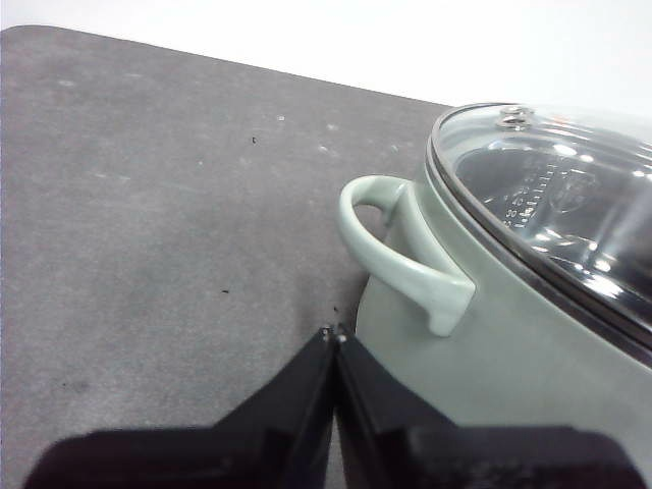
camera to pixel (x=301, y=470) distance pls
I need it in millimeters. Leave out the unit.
80

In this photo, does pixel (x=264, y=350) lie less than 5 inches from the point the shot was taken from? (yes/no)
no

